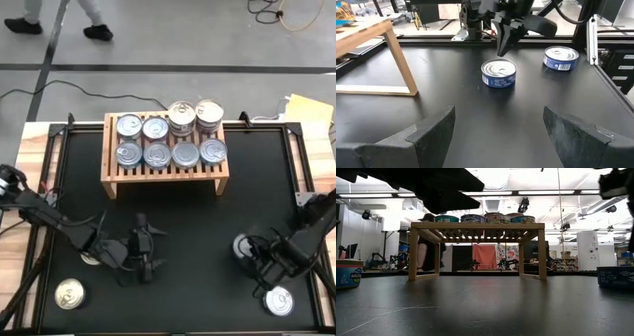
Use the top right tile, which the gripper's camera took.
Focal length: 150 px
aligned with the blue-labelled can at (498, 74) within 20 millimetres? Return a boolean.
False
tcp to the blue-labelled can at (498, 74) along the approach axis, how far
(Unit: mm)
236
